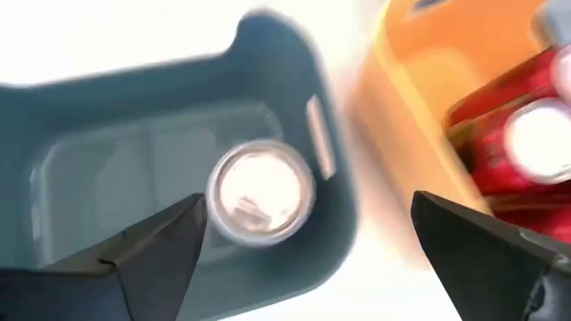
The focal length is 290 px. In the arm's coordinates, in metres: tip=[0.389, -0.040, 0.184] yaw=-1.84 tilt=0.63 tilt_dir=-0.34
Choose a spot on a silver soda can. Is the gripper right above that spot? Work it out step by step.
Silver soda can: pixel (260, 187)
Spot straight below the gripper: (297, 219)
Offset right in the picture ≈ -0.021 m
Offset up in the picture ≈ 0.017 m
Picture right, in the arm's axes = (cos(yaw), sin(yaw)) = (cos(-1.84), sin(-1.84)) = (-0.266, -0.964)
Picture up, in the arm's axes = (-sin(yaw), cos(yaw)) = (0.964, -0.266)
Move = offset right · picture right + offset up · picture up = -0.021 · (-0.266, -0.964) + 0.017 · (0.964, -0.266) = (0.022, 0.016) m
Target = tip + move = (0.389, -0.040) + (0.022, 0.016) = (0.411, -0.024) m
Distance to move = √(0.022² + 0.016²) = 0.027 m
Lined up (within 0.02 m)? 0.027 ≥ 0.02, so no
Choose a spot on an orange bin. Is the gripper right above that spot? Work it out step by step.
Orange bin: pixel (449, 45)
Spot straight below the gripper: (297, 219)
Offset right in the picture ≈ 0.182 m
Offset up in the picture ≈ 0.200 m
Picture right, in the arm's axes = (cos(yaw), sin(yaw)) = (cos(-1.84), sin(-1.84)) = (-0.266, -0.964)
Picture up, in the arm's axes = (-sin(yaw), cos(yaw)) = (0.964, -0.266)
Move = offset right · picture right + offset up · picture up = 0.182 · (-0.266, -0.964) + 0.200 · (0.964, -0.266) = (0.144, -0.229) m
Target = tip + move = (0.389, -0.040) + (0.144, -0.229) = (0.533, -0.269) m
Distance to move = √(0.144² + (-0.229)²) = 0.271 m
Lined up (within 0.02 m)? 0.271 ≥ 0.02, so no
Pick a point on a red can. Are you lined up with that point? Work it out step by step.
Red can: pixel (520, 144)
Spot straight below the gripper: (297, 219)
Offset right in the picture ≈ 0.148 m
Offset up in the picture ≈ 0.050 m
Picture right, in the arm's axes = (cos(yaw), sin(yaw)) = (cos(-1.84), sin(-1.84)) = (-0.266, -0.964)
Picture up, in the arm's axes = (-sin(yaw), cos(yaw)) = (0.964, -0.266)
Move = offset right · picture right + offset up · picture up = 0.148 · (-0.266, -0.964) + 0.050 · (0.964, -0.266) = (0.009, -0.156) m
Target = tip + move = (0.389, -0.040) + (0.009, -0.156) = (0.398, -0.196) m
Distance to move = √(0.009² + (-0.156)²) = 0.156 m
Lined up (within 0.02 m)? 0.156 ≥ 0.02, so no
